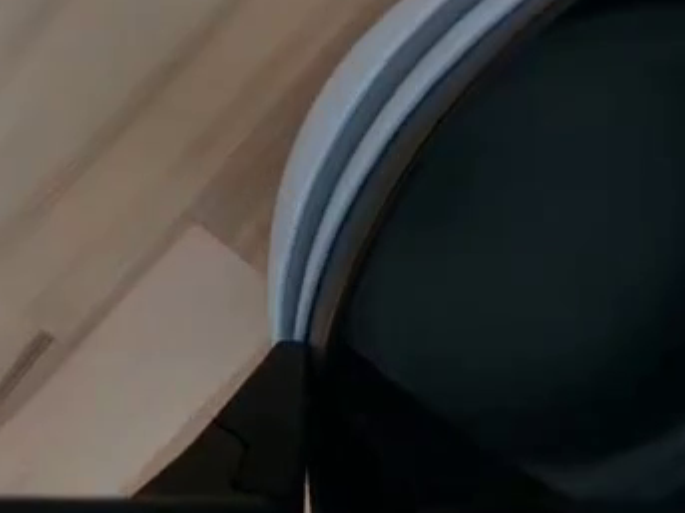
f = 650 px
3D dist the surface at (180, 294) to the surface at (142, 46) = 66 millimeters
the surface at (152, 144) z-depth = 158 millimeters
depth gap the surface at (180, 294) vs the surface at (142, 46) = 27 millimeters
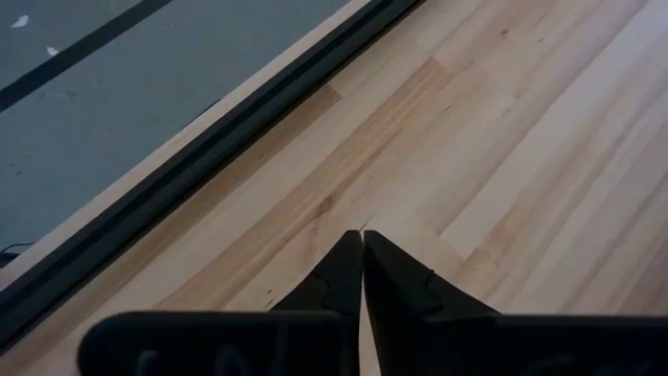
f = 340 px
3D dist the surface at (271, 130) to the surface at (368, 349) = 156 millimeters
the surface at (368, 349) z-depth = 201 millimeters
